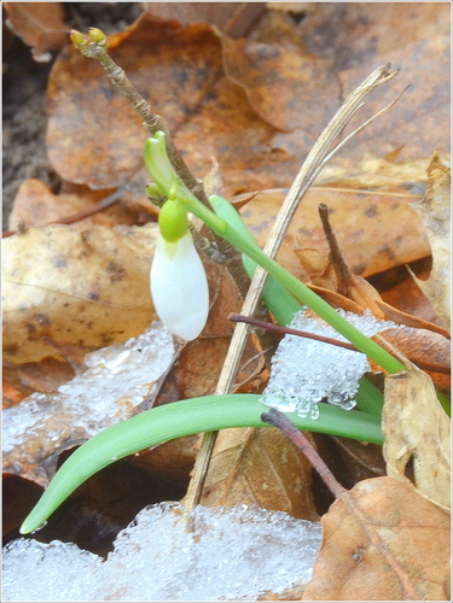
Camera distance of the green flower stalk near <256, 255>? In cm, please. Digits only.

15.0

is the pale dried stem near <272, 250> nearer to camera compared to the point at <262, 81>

Yes.

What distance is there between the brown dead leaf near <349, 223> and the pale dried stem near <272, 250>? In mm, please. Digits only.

37

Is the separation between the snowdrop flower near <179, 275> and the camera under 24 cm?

Yes.

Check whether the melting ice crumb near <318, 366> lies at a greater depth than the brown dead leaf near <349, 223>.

No.

